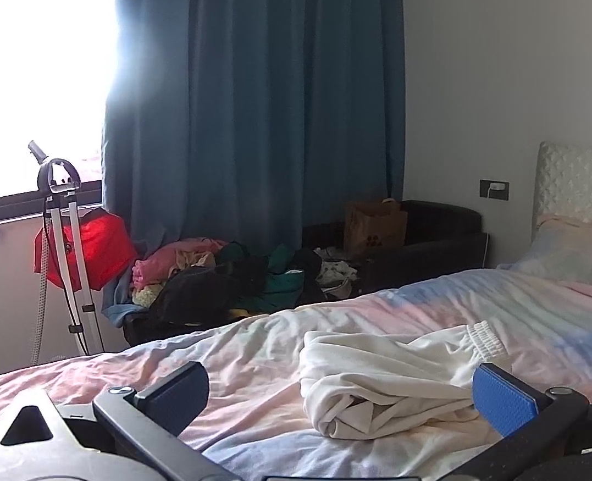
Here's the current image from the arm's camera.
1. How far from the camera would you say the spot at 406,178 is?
2.29 m
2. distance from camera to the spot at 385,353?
0.71 m
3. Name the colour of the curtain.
The curtain is a dark, muted blue.
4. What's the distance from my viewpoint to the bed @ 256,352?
0.81 m
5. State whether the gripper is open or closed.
It is open.
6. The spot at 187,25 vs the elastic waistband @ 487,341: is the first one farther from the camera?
Yes
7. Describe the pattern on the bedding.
The bedding has soft, blended patches of pastel pink, blue, cream and lavender.
